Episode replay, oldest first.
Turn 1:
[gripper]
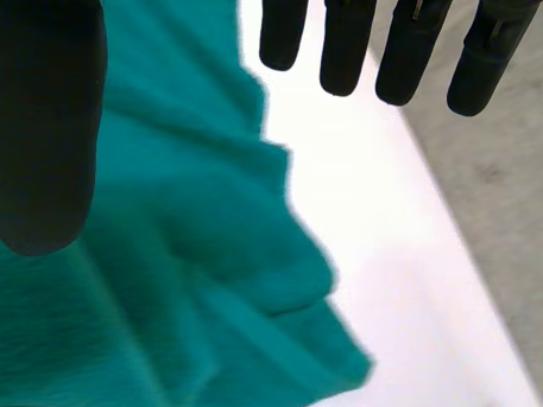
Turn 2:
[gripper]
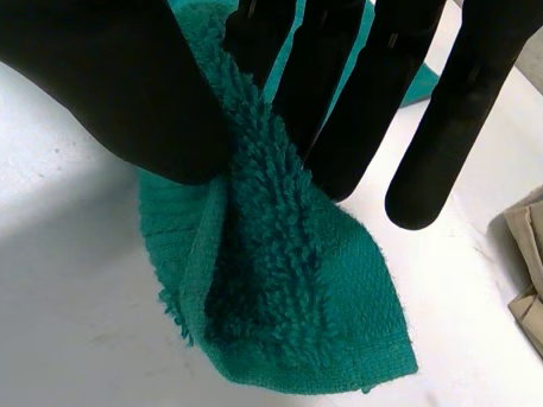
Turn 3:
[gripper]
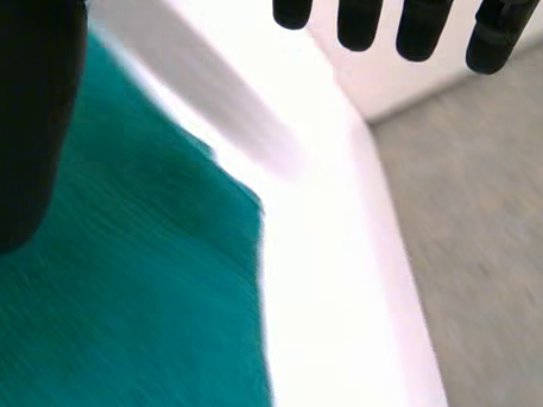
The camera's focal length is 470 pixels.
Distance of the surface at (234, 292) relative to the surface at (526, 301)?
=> 49.8 centimeters
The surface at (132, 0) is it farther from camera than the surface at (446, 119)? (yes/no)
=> no
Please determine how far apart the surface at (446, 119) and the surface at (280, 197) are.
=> 55.0 centimeters
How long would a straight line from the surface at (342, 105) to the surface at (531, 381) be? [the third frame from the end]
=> 44.5 centimeters
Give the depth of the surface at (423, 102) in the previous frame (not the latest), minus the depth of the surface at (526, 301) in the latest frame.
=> -26.6 centimeters
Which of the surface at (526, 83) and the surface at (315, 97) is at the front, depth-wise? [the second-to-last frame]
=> the surface at (315, 97)
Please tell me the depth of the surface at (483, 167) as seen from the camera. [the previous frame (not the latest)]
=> 34.8 centimeters
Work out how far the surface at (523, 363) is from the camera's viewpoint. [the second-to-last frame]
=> 24.2 centimeters
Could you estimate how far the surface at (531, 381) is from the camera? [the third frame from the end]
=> 61.3 centimeters
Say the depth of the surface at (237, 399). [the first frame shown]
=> 26.2 centimeters
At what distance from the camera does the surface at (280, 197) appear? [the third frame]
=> 39.0 centimeters
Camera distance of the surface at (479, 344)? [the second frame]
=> 23.0 centimeters
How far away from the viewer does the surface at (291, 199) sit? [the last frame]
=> 41.1 centimeters
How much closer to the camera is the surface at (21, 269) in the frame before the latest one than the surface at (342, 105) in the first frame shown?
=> 42.0 centimeters
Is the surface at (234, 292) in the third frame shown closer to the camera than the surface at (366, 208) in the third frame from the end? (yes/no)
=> yes
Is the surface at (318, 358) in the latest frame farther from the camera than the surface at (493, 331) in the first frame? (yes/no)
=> no
